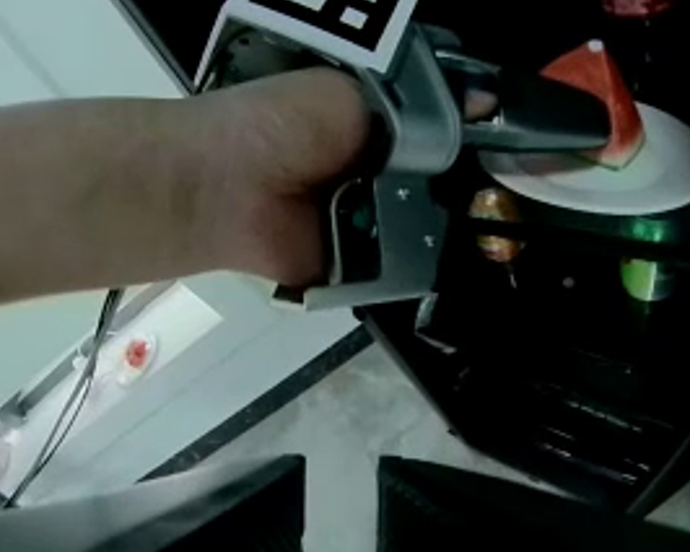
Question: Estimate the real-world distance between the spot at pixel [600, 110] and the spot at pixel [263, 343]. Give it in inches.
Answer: 35.4 in

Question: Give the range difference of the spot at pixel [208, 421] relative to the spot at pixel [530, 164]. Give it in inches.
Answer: 31.6 in

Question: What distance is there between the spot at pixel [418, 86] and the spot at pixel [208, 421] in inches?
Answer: 42.3 in

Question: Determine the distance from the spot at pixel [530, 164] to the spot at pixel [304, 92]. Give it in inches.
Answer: 5.7 in

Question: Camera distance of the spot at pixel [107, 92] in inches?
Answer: 22.6 in

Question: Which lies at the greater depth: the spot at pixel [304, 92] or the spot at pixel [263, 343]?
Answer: the spot at pixel [263, 343]

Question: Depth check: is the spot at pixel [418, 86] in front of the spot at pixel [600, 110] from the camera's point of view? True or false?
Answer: true

